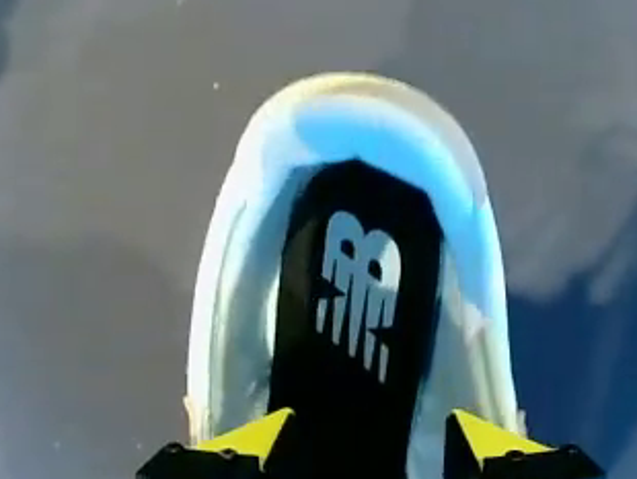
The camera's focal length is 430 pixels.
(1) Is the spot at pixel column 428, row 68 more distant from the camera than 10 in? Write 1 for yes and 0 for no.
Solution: 0
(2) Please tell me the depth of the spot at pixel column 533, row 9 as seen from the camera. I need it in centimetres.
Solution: 18.7 cm or so.
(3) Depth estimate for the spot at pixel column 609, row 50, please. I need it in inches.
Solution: Somewhere near 7.2 in.
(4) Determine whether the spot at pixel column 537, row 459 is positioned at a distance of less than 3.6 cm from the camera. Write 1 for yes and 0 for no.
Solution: 0
